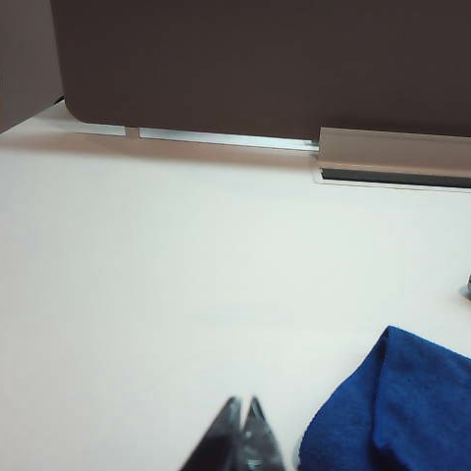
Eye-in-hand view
If the right half of the photo were blacked out, could you still see the blue rag at pixel (419,407)?
Answer:
no
Relative to the blue rag at pixel (419,407), does the gripper go away from or toward it when sliding slightly left in the camera's view?
Answer:
away from
